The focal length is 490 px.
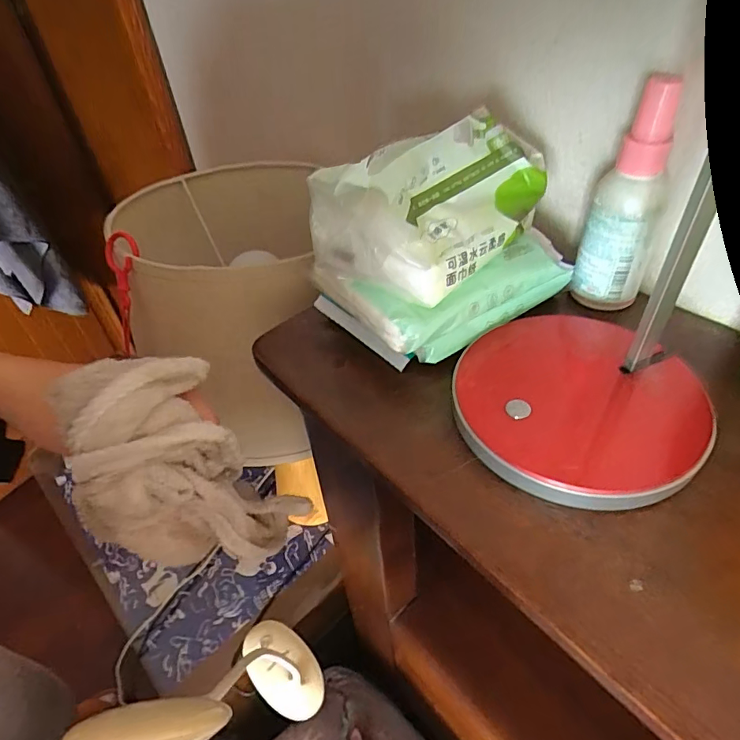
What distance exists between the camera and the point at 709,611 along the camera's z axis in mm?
198

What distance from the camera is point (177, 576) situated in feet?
2.299

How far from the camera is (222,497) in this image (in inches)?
11.39

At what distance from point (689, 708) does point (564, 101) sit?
34.9cm

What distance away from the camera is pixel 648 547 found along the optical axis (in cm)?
21.9

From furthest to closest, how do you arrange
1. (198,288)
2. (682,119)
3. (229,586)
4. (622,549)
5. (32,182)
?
1. (32,182)
2. (229,586)
3. (198,288)
4. (682,119)
5. (622,549)

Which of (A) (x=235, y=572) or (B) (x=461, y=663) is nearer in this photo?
(B) (x=461, y=663)

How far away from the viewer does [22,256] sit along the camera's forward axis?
3.903 feet

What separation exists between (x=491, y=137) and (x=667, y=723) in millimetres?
300

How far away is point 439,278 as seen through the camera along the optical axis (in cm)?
26.8

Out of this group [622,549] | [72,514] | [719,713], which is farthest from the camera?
[72,514]

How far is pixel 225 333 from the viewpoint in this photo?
417 millimetres

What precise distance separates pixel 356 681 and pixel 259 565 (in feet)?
0.728

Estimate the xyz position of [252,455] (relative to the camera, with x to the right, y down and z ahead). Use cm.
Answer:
(-11.7, 8.5, 48.2)

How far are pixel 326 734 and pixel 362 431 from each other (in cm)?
56.3

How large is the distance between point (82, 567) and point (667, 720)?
1842 mm

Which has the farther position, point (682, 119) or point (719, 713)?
point (682, 119)

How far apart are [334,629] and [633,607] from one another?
75.4 cm

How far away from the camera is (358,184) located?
0.872ft

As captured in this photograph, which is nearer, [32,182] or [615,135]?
[615,135]

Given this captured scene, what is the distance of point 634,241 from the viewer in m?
0.302

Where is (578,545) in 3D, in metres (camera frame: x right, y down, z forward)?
(0.095, 0.080, 0.221)

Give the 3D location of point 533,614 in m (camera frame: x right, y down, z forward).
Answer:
(0.069, 0.103, 0.205)
